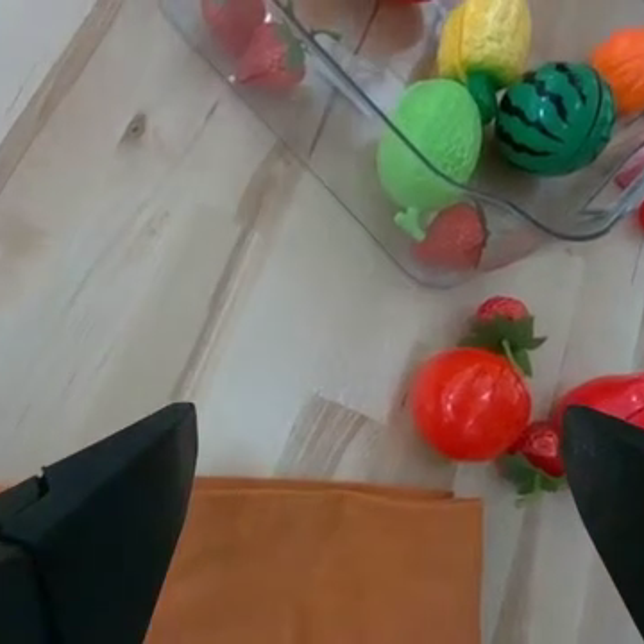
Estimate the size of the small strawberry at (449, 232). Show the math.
True size ≈ 3.3 cm
Endpoints: (449, 206), (449, 269)
Apparent size = 269 − 206 = 63 px
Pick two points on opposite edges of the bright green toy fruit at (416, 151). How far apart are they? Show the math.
True size ≈ 4.8 cm
Endpoints: (384, 135), (469, 177)
Apparent size = √((469 − 384)² + (177 − 135)²) = 95 px
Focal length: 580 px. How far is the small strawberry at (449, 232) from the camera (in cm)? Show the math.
Distance from the camera = focal length × true size ÷ apparent size = 580 × 3.3 ÷ 63 = 30.4 cm
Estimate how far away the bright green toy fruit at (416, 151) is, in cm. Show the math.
Distance from the camera = focal length × true size ÷ apparent size = 580 × 4.8 ÷ 95 = 29.3 cm
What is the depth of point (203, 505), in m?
0.247
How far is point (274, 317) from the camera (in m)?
0.287
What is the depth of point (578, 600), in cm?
30.1
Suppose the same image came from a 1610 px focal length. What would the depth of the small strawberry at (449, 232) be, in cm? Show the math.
Distance from the camera = focal length × true size ÷ apparent size = 1610 × 3.3 ÷ 63 = 84.3 cm
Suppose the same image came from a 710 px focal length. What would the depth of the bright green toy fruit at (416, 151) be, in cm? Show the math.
Distance from the camera = focal length × true size ÷ apparent size = 710 × 4.8 ÷ 95 = 35.9 cm
